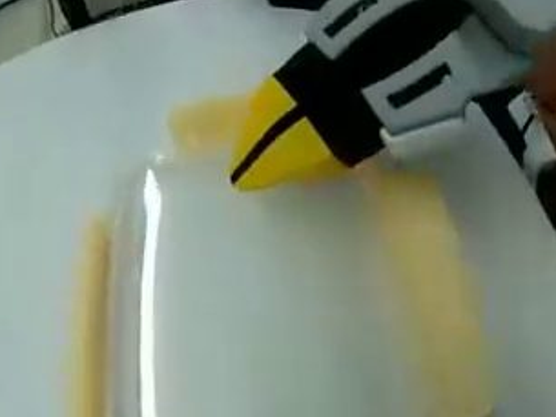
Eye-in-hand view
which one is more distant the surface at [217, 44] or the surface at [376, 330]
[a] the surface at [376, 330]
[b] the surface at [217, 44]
[b] the surface at [217, 44]
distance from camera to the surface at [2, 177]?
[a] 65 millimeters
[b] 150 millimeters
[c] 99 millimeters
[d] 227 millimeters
[d] 227 millimeters
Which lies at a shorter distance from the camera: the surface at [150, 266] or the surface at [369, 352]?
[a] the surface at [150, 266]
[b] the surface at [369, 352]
[b] the surface at [369, 352]
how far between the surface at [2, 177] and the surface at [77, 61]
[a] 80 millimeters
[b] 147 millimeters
[b] 147 millimeters
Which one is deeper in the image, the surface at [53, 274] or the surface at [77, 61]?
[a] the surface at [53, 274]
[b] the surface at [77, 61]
[b] the surface at [77, 61]
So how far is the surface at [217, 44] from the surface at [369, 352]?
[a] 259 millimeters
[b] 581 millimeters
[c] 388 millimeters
[a] 259 millimeters
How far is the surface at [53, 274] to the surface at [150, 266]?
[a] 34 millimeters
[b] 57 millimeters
[b] 57 millimeters
